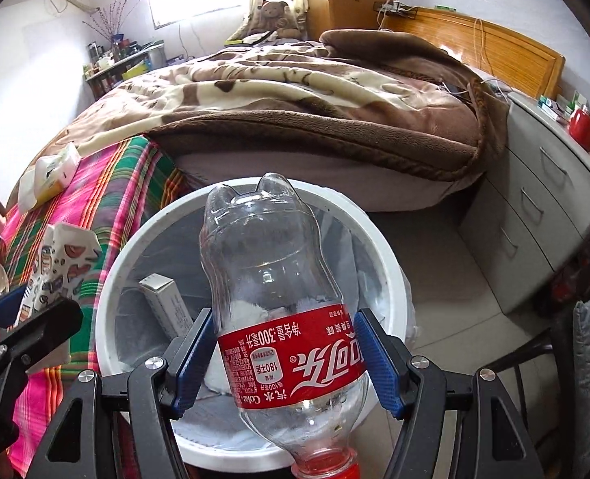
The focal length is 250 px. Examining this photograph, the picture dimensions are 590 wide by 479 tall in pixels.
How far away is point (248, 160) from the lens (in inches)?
18.25

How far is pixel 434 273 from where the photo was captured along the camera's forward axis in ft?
2.389

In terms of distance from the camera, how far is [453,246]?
79.1cm

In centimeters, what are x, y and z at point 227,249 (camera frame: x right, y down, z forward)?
(-2.7, 0.4, 10.0)

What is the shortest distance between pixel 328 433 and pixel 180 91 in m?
0.898

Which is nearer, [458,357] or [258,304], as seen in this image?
[258,304]

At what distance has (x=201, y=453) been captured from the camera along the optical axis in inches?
3.75

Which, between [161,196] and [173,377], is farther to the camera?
[161,196]

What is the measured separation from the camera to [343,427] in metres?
0.077

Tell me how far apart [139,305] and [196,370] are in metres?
0.164

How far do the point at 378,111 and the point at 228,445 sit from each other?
62.1 centimetres

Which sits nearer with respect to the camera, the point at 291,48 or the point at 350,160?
the point at 350,160

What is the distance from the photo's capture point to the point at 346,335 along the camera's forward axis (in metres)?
0.090

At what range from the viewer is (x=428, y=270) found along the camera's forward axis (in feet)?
2.413

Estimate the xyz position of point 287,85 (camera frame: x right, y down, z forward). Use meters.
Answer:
(-0.013, -0.366, 0.513)

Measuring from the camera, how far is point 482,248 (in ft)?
2.267

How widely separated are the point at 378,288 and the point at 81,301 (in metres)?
0.261

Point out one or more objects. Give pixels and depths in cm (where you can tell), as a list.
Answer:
- empty clear cola bottle (273, 265)
- cup (66, 257)
- bin (387, 257): 17.4 cm
- small grey box (168, 302): 19.4 cm
